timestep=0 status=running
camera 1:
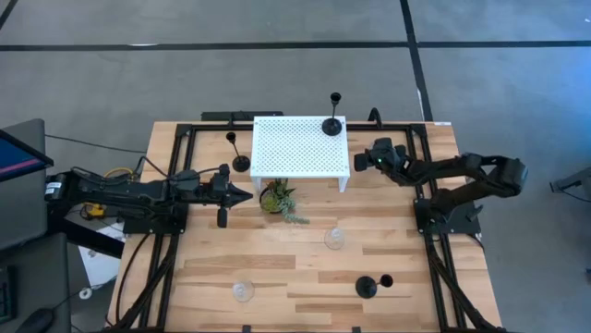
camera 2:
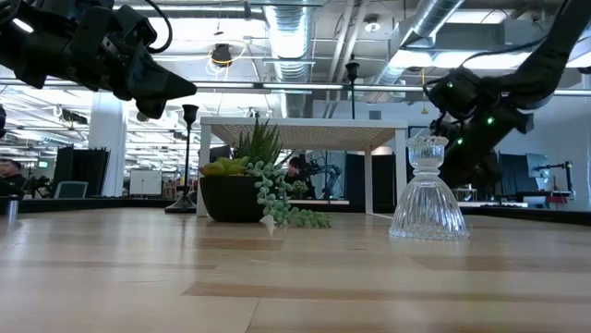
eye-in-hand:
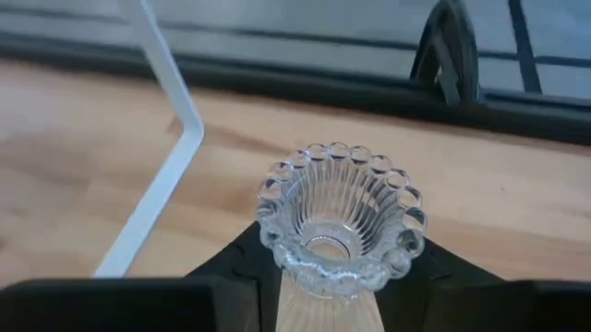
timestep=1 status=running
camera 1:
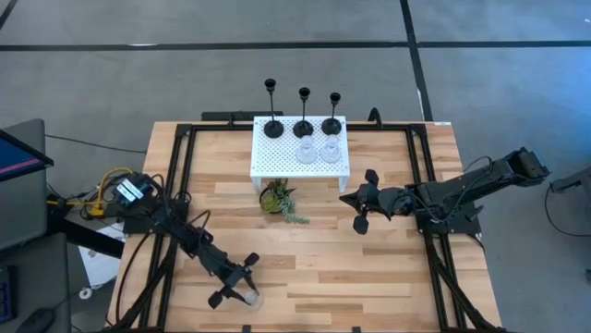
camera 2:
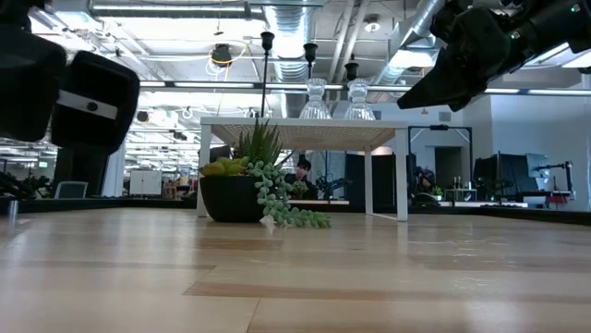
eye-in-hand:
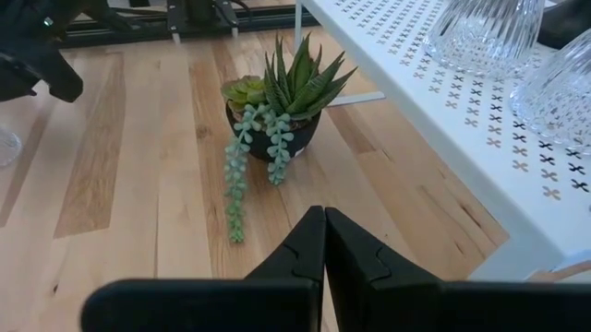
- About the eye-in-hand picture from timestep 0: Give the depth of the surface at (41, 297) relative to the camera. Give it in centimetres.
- The camera is 3.6 centimetres from the surface at (41, 297).
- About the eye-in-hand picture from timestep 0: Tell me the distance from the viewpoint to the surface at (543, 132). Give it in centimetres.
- I'd estimate 18.5 centimetres.
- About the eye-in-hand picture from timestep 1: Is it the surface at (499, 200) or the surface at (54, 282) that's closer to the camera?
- Should be the surface at (499, 200).
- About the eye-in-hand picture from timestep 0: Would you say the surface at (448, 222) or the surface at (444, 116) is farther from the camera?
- It's the surface at (444, 116).
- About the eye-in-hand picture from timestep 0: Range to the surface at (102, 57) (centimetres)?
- Roughly 24.9 centimetres.
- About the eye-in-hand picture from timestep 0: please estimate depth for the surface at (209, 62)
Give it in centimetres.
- Roughly 23.1 centimetres.
